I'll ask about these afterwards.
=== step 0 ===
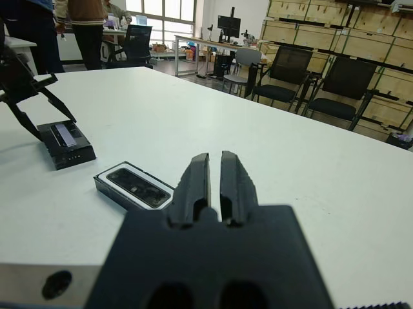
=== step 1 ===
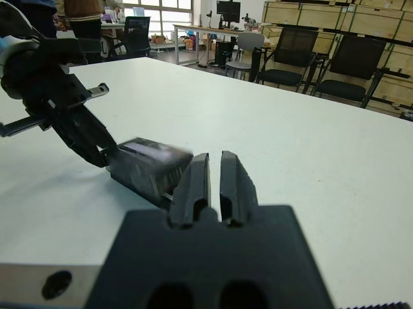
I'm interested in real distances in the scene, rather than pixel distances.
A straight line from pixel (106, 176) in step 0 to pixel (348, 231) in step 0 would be 1.1 ft long.
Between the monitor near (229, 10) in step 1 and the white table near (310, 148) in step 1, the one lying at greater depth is the monitor.
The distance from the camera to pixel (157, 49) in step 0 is 12.4 ft.
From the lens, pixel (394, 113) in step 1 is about 6.4 ft away.
